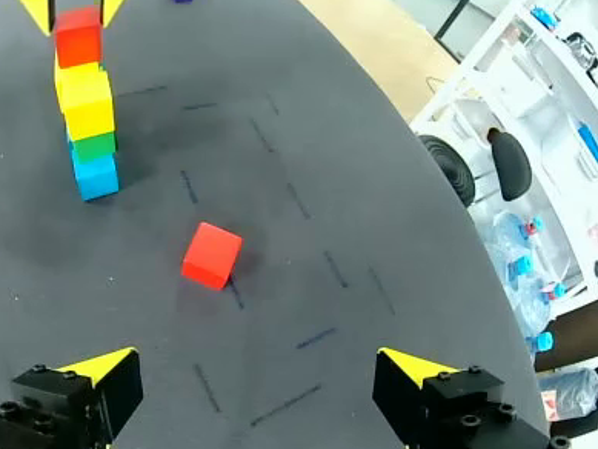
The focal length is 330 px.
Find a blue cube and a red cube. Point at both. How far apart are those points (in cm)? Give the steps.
Blue cube: at (97, 180), depth ~ 20.9 cm
Red cube: at (209, 259), depth ~ 20.2 cm
Difference across the image ~ 10.2 cm
Depth difference = 20.9 - 20.2 = 0.7 cm
Straight-line distance = sqrt(difference across the image**2 + depth difference**2) = sqrt(10.2**2 + 0.7**2) = 10.2 cm
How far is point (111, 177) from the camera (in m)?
0.214
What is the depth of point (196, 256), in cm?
20.0
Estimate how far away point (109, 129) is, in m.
0.179
